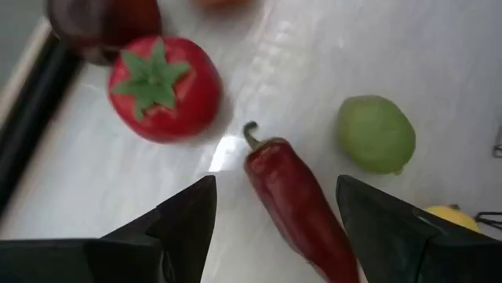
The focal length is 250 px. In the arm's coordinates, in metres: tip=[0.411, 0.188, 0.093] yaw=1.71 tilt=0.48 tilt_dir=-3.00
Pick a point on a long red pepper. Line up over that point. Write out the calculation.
Long red pepper: pixel (294, 196)
Where the gripper would land: (269, 184)
Error right in the image ≈ 0.017 m
Error up in the image ≈ -0.007 m
Image right, in the arm's axes = (cos(yaw), sin(yaw)) = (cos(1.71), sin(1.71)) = (-0.139, 0.990)
Image up, in the arm's axes = (-sin(yaw), cos(yaw)) = (-0.990, -0.139)
Move = error right · image right + error up · image up = 0.017 · (-0.139, 0.990) + (-0.007) · (-0.990, -0.139) = (0.005, 0.018) m
Target = tip + move = (0.411, 0.188) + (0.005, 0.018) = (0.416, 0.206) m
Distance to move = √(0.005² + 0.018²) = 0.019 m
Lined up to begin with (within 0.02 m)? 0.019 < 0.02, so yes
